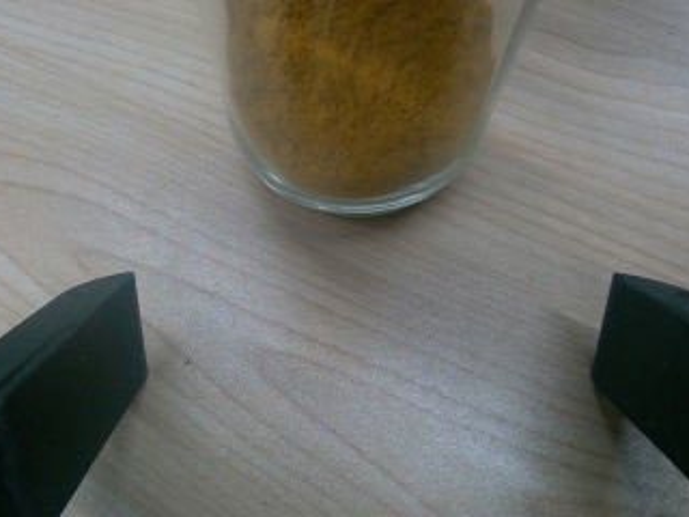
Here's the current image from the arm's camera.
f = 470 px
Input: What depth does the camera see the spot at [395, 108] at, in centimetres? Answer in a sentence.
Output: Along the camera's viewing axis, the spot at [395, 108] is 6.6 centimeters out.
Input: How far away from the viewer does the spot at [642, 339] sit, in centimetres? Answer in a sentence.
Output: The depth of the spot at [642, 339] is 6.3 centimeters.
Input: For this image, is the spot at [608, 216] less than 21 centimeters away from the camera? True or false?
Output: true
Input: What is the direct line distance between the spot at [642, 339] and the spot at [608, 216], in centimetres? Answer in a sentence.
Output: The real-world distance between the spot at [642, 339] and the spot at [608, 216] is approximately 3.9 centimeters.
